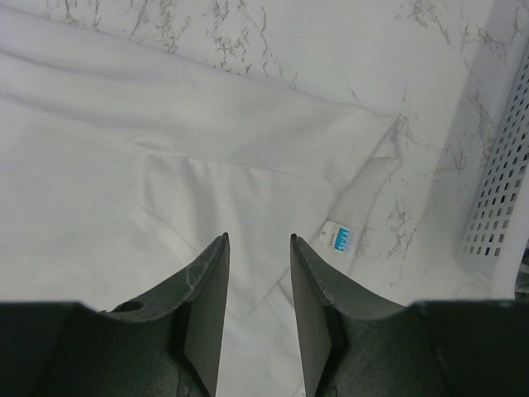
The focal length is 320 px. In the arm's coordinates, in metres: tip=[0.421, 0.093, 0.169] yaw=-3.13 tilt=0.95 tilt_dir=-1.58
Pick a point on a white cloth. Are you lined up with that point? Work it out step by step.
White cloth: at (140, 152)
Going straight down, the gripper lands at: (256, 235)
Error right in the picture ≈ -0.108 m
Error up in the picture ≈ 0.078 m
Picture right, in the arm's axes = (cos(yaw), sin(yaw)) = (cos(-3.13), sin(-3.13)) = (-1.000, -0.012)
Picture up, in the arm's axes = (-sin(yaw), cos(yaw)) = (0.012, -1.000)
Move = error right * picture right + error up * picture up = -0.108 * (-1.000, -0.012) + 0.078 * (0.012, -1.000) = (0.109, -0.077) m
New position = tip + move = (0.421, 0.093) + (0.109, -0.077) = (0.530, 0.016) m
Length of the move = sqrt(0.109^2 + (-0.077)^2) = 0.133 m
Lined up (within 0.02 m)? 0.133 >= 0.02, so no
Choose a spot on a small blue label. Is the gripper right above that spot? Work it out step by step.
Small blue label: at (342, 239)
Going straight down, the gripper lands at: (256, 235)
Error right in the picture ≈ 0.081 m
Error up in the picture ≈ -0.004 m
Picture right, in the arm's axes = (cos(yaw), sin(yaw)) = (cos(-3.13), sin(-3.13)) = (-1.000, -0.012)
Picture up, in the arm's axes = (-sin(yaw), cos(yaw)) = (0.012, -1.000)
Move = error right * picture right + error up * picture up = 0.081 * (-1.000, -0.012) + (-0.004) * (0.012, -1.000) = (-0.081, 0.003) m
New position = tip + move = (0.421, 0.093) + (-0.081, 0.003) = (0.340, 0.096) m
Length of the move = sqrt((-0.081)^2 + 0.003^2) = 0.081 m
Lined up (within 0.02 m)? 0.081 >= 0.02, so no
